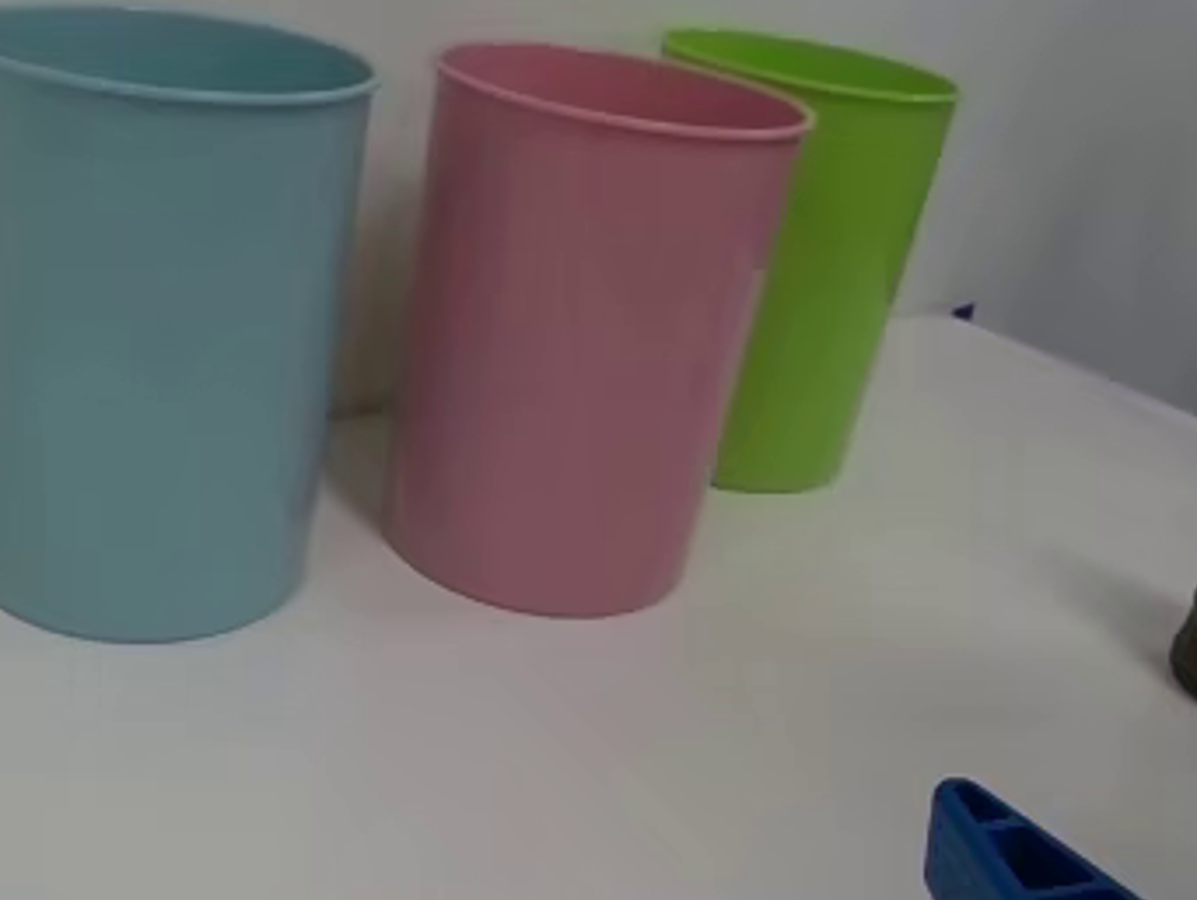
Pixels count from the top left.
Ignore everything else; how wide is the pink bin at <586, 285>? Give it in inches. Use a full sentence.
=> The pink bin at <586, 285> measures 5.3 in across.
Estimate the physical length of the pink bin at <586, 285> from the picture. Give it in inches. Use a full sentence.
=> A ruler laid along the pink bin at <586, 285> would read about 10.1 in.
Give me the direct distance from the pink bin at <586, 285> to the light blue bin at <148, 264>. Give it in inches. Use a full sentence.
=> Taking depth into account, the pink bin at <586, 285> and the light blue bin at <148, 264> are 6.4 in apart.
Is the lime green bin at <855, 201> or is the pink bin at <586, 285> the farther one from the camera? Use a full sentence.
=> Of the two, the lime green bin at <855, 201> and the pink bin at <586, 285>, the farther is the lime green bin.
